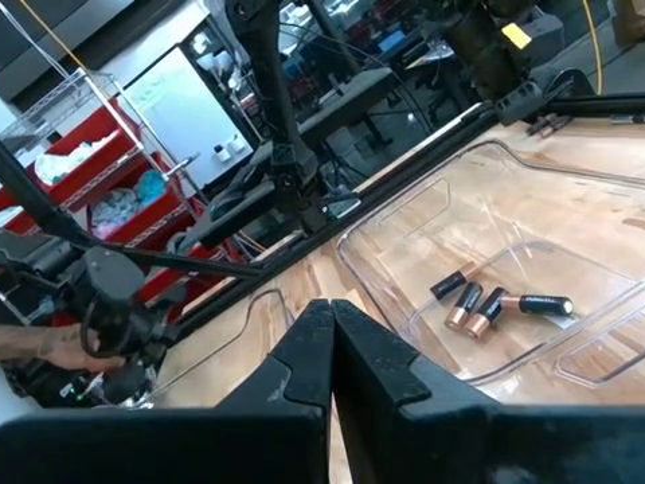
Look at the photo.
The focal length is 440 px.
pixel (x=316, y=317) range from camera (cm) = 9
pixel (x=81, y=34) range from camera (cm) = 257
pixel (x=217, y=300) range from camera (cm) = 80
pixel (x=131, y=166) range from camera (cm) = 230
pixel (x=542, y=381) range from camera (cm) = 30
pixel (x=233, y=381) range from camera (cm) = 54
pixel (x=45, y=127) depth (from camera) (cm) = 229
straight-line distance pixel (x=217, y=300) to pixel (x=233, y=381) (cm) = 28
